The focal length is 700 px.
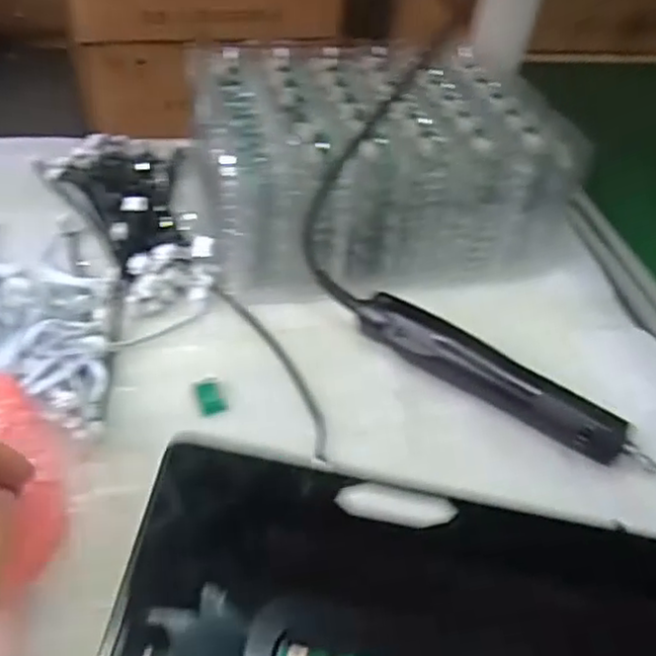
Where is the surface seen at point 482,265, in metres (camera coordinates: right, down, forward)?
(0.130, -0.053, 0.589)

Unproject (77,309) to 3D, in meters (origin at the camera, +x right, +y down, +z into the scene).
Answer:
(-0.179, -0.013, 0.501)

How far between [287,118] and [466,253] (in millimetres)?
186

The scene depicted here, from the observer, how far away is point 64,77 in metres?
2.292

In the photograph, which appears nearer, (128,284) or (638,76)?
(128,284)

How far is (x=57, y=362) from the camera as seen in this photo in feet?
1.520

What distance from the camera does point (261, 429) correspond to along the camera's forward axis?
0.455 meters

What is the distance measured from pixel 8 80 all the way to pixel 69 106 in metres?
0.196

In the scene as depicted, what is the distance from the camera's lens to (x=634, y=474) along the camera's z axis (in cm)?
45.6

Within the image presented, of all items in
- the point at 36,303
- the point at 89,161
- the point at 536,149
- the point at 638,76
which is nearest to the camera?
the point at 36,303

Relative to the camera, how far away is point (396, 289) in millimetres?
574

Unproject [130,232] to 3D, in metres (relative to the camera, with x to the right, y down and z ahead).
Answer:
(-0.151, -0.073, 0.539)

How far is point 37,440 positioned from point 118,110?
125.9 cm

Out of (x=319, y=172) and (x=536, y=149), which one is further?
(x=536, y=149)

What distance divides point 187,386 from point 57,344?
3.59 inches

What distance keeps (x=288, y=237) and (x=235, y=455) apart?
11.51 inches

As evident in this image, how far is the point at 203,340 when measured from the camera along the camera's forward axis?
50.0 centimetres

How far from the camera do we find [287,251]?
1.794ft

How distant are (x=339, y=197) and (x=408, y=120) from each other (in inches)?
4.07

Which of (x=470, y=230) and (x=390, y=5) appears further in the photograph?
(x=390, y=5)

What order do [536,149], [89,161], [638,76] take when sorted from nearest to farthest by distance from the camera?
[536,149] < [89,161] < [638,76]

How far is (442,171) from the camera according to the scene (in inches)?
20.28

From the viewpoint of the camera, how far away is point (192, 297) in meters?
0.531
